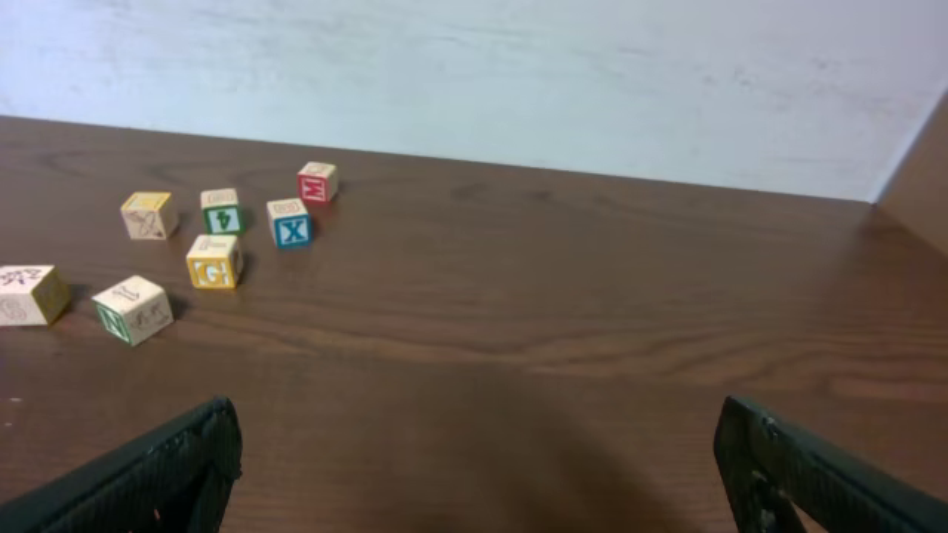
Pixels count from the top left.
Measured from the fingertips, the letter-A cube @ [34, 290] is 34.7 centimetres away.
